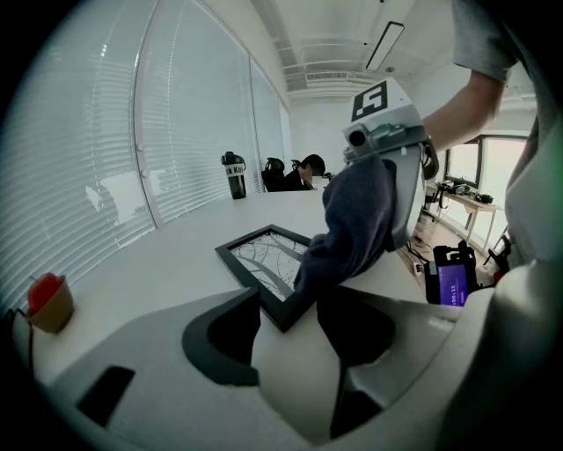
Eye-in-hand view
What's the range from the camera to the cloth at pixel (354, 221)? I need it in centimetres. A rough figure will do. It's roughly 6cm from the lens.
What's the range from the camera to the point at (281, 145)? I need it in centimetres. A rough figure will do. It's roughly 198cm from the lens.
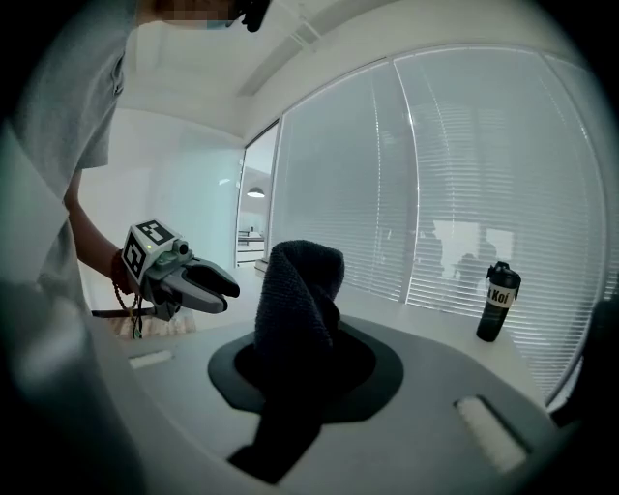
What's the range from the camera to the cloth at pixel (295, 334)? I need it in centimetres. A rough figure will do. It's roughly 6cm from the lens.
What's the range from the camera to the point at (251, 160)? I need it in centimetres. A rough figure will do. It's roughly 190cm from the lens.
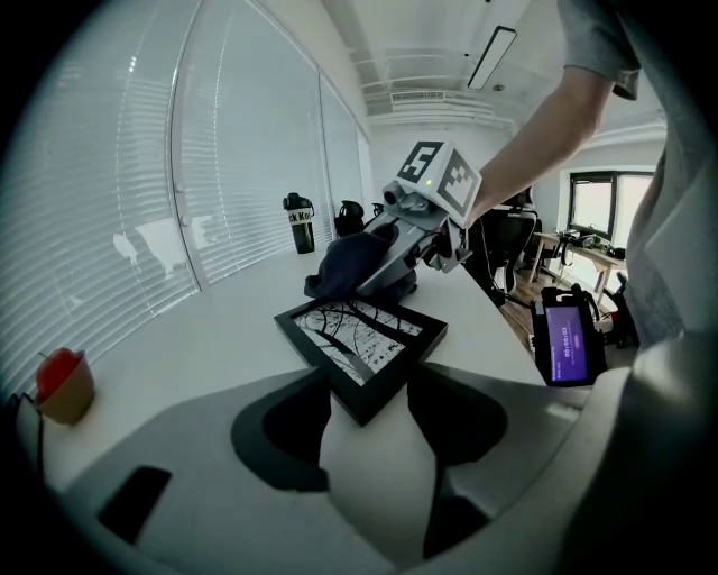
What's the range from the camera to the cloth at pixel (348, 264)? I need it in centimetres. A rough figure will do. It's roughly 17cm from the lens.
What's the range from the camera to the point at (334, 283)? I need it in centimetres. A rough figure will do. It's roughly 17cm from the lens.
